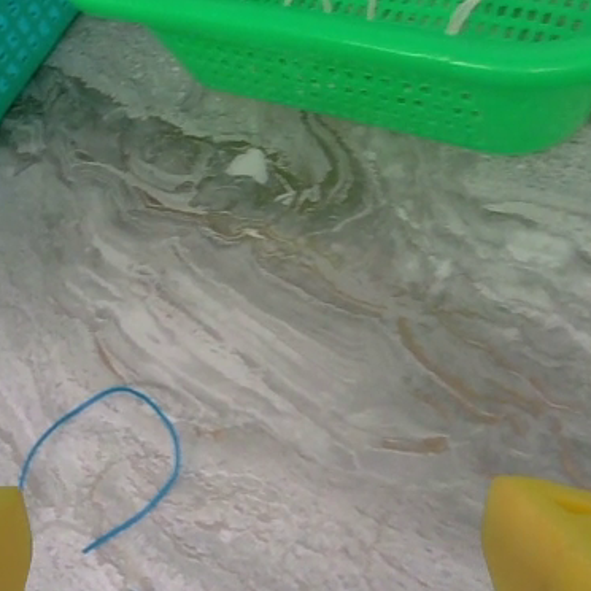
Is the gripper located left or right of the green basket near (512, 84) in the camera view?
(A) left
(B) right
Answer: (A)
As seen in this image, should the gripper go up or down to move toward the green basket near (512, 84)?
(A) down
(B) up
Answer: (B)
